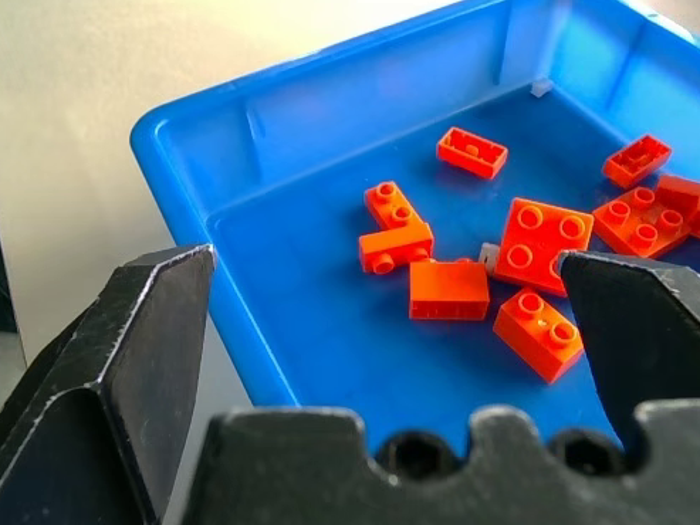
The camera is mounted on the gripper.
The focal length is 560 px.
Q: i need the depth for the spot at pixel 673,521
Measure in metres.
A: 0.043
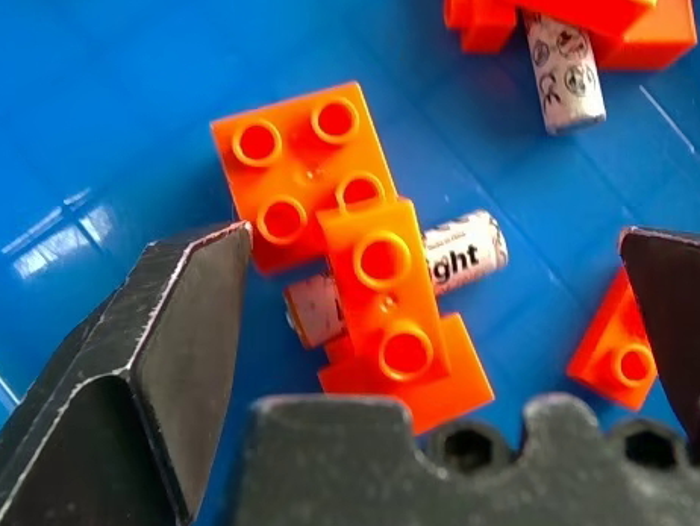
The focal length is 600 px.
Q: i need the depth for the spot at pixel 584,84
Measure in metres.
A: 0.134
